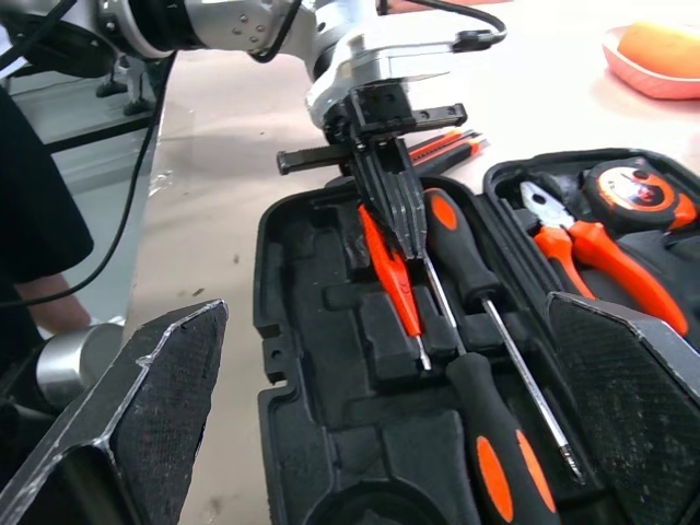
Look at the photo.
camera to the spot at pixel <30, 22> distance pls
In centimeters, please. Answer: ~26.7 centimeters
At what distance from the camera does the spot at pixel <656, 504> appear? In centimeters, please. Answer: ~6.5 centimeters
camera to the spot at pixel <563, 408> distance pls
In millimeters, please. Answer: ~181 millimeters
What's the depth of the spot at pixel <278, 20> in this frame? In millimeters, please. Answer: ~288 millimeters
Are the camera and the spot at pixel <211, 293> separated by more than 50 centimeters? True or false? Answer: false
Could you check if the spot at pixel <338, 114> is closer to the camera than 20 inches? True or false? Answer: true
